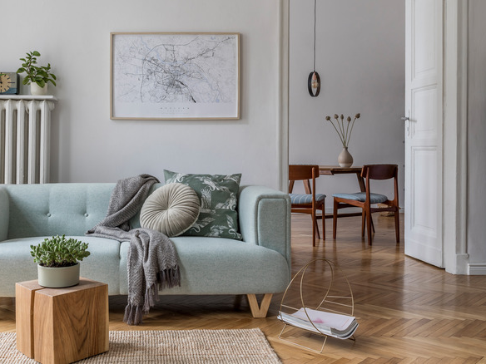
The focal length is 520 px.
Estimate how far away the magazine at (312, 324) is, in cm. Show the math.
Endpoints: (278, 314), (356, 329)
Real size ≈ 37.3 cm
Apparent size = √((356 - 278)² + (329 - 314)²) = 79 px
Distance = focal length · real size / apparent size = 520 · 37.3 / 79 = 245.5 cm
